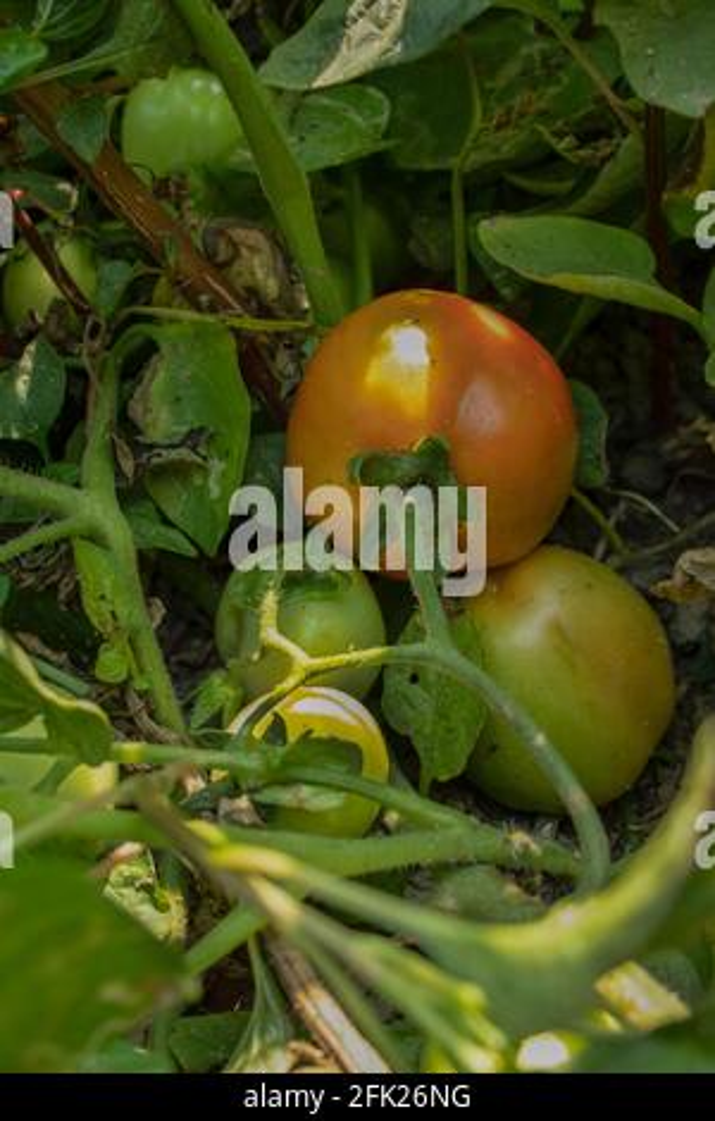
Question: camera to the unripe green tomato @ x=570, y=676 distance pls
(Unit: centimeters) Tell me briefly.
Answer: Its depth is about 76.0 centimeters.

Question: From end to end, how long is the green leaf @ x=194, y=428? (Unit: centimeters) Tell me briefly.
Answer: 5.9 centimeters.

Question: Measure the width of the ripening red tomato @ x=446, y=399 from the image. (Unit: centimeters) Tell me briefly.
Answer: 7.0 centimeters or so.

Question: What depth would a depth sensor at the camera report for the green leaf @ x=194, y=428? (Unit: centimeters) Tell me briefly.
Answer: Depth: 78.5 centimeters.

Question: Judging by the image, how wide do you think the green leaf @ x=194, y=428 is? (Unit: centimeters) Tell me briefly.
Answer: Looks like 2.8 centimeters.

Question: What is the depth value of the ripening red tomato @ x=446, y=399? (Unit: centimeters) Tell me briefly.
Answer: I'd say 75.7 centimeters.

